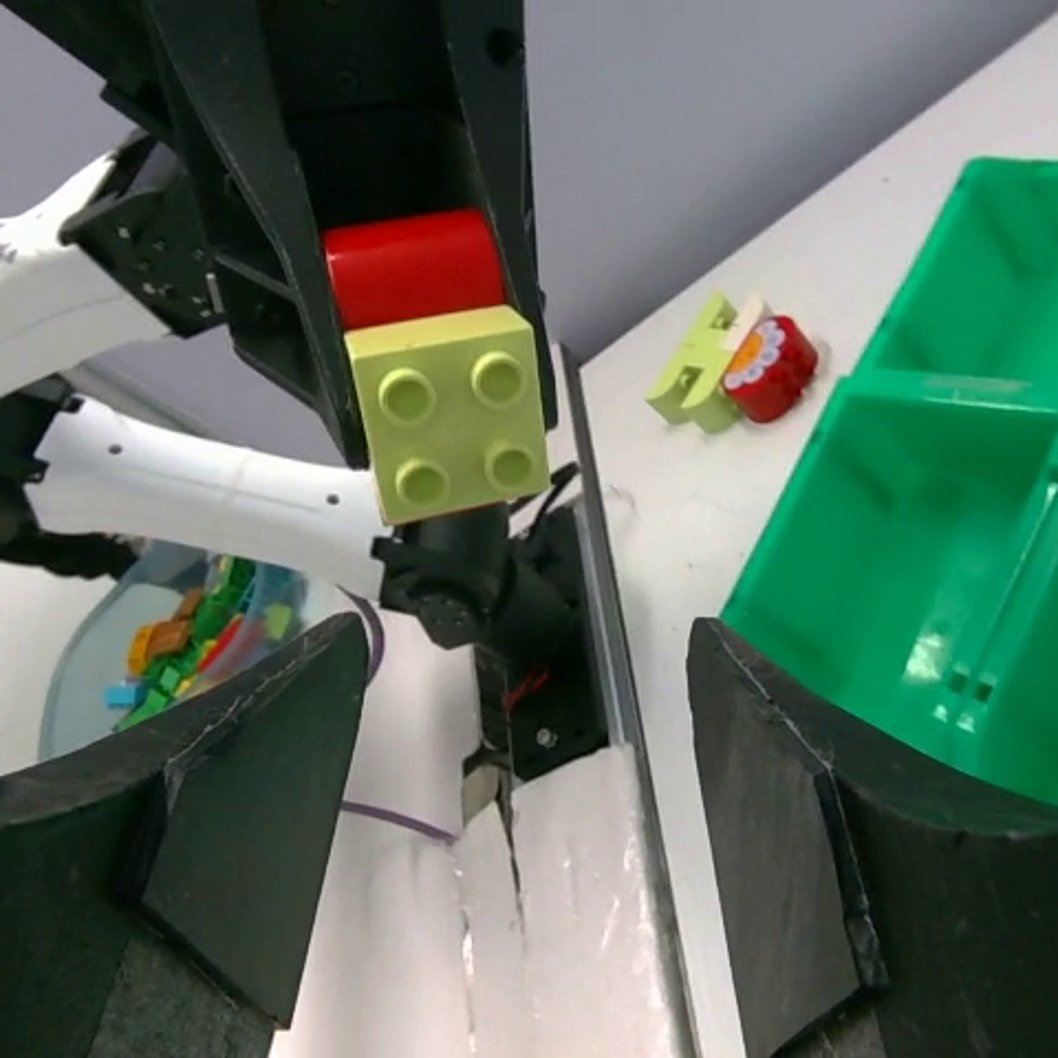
Which side of the green tray at x=986, y=505 would you tap to send it toward the middle of the picture, left or right?
(a) left
(b) right
Answer:
(b) right
If the green tray at x=986, y=505 were dragged vertically to the bottom of the photo, would the bottom-right quarter contain it?
(a) yes
(b) no
Answer:
(a) yes
